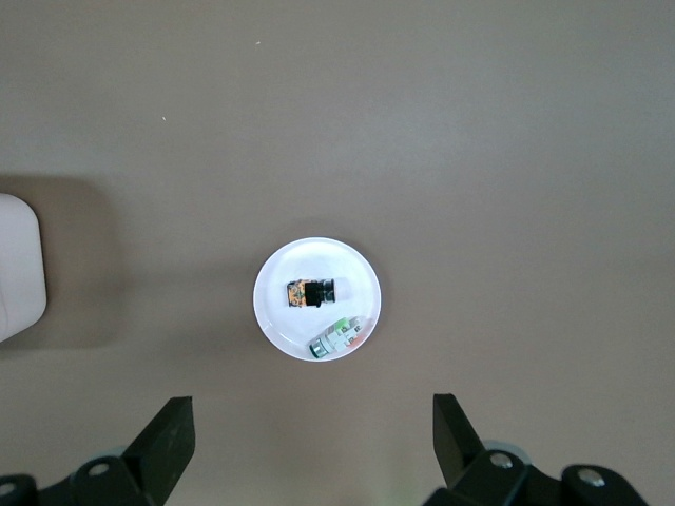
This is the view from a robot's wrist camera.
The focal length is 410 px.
camera range to pixel 136,306:
61 centimeters
pixel 105,413 depth value:
63 centimeters
pixel 475,72 / pixel 300,280 distance:
38 centimeters
camera range to pixel 489,357:
62 centimeters
pixel 399,438 depth estimate:
64 centimeters
range to pixel 300,280:
59 centimeters
